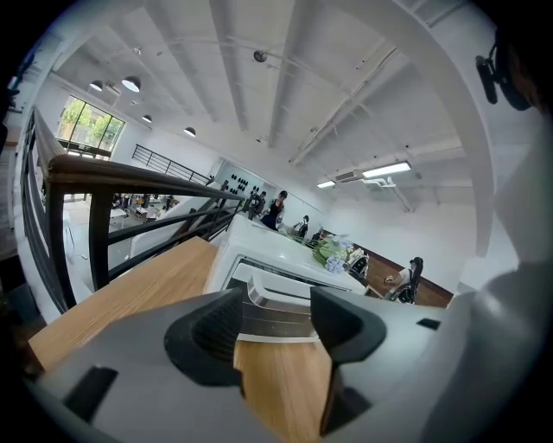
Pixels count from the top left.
Could you figure out which of pixel (208, 263) and pixel (373, 285) is farther away?

My answer is pixel (373, 285).

What is the Euclidean distance between pixel (208, 263) and pixel (175, 230)?

Straight line: 11.1 ft.

Which of these is closer to the viewer: pixel (348, 213) or pixel (202, 269)?

Pixel (202, 269) is nearer.

I want to know how far pixel (221, 181) is from the camera.

20.6 ft, roughly.

From where the camera is, is pixel (186, 165) the more distant one compared to pixel (175, 230)?

Yes.

Tell me how far it is between pixel (373, 285) and pixel (348, 213).

Straight line: 9.5 ft.

